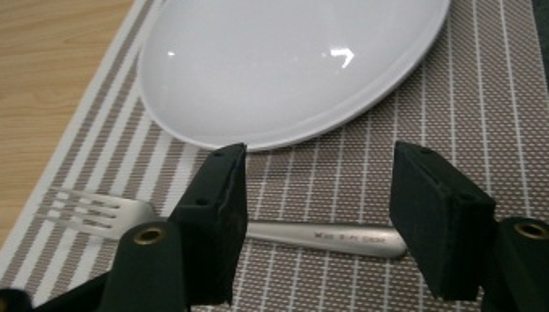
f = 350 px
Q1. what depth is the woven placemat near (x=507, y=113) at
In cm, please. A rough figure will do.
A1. 15

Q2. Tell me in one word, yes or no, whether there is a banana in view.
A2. No

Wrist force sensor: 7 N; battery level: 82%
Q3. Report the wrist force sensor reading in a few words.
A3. 7 N

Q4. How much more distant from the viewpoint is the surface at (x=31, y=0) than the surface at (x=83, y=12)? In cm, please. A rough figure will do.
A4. 6

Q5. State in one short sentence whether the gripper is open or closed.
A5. The gripper is open.

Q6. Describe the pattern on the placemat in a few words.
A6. Woven grey-brown and white stripes

